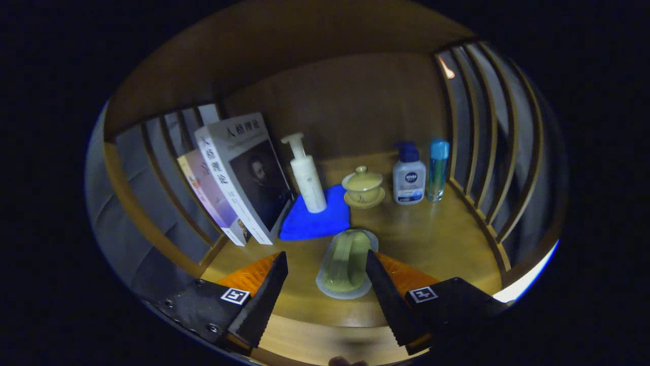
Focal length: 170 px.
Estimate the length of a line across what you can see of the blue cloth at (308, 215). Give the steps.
Real size ≈ 12.6 cm
Opposite edges: (284, 221), (348, 207)
Apparent size = √((348 − 284)² + (221 − 207)²) = 66 px
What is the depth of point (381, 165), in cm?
36.0
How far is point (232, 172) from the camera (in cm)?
21.8
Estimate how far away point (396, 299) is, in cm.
6.6
